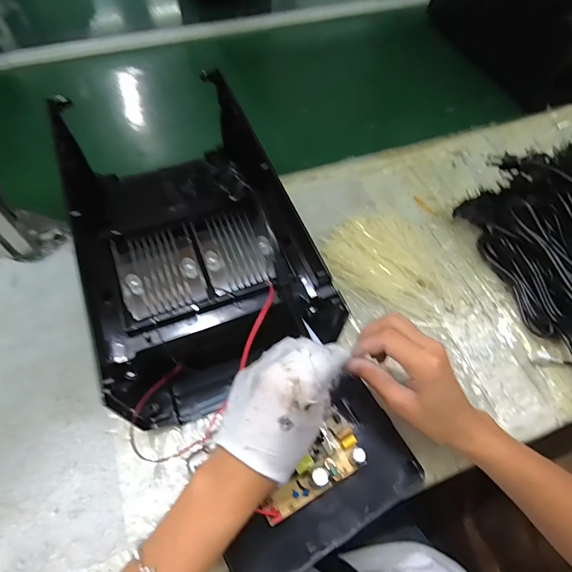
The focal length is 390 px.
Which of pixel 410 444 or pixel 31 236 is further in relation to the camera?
pixel 31 236

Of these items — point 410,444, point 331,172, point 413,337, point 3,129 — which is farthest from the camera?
point 3,129

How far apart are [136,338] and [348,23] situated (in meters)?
0.811

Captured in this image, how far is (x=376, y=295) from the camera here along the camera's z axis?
461 mm

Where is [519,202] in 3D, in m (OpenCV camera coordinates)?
(0.280, -0.100, 0.464)

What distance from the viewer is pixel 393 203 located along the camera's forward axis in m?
0.537

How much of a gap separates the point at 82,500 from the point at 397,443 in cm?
29.7

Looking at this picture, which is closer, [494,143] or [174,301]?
[174,301]

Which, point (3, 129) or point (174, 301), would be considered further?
point (3, 129)

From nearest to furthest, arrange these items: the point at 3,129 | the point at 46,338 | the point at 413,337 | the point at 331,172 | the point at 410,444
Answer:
the point at 413,337, the point at 410,444, the point at 46,338, the point at 331,172, the point at 3,129

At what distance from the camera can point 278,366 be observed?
286mm

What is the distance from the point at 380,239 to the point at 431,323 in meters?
0.118

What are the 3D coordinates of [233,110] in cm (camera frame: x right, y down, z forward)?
(-5.7, -19.1, 42.1)

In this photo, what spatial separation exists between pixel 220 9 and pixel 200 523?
3.297ft

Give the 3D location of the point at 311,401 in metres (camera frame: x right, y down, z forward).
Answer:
(0.018, 0.082, 0.273)

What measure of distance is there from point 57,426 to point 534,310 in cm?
53.6

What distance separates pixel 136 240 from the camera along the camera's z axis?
1.142ft

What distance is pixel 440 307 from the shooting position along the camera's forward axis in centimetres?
46.0

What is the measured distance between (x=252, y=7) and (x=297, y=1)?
0.365 metres

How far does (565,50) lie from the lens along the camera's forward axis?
0.608m

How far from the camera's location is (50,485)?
0.354 meters

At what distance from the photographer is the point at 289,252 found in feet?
1.218

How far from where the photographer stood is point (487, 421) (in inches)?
13.54
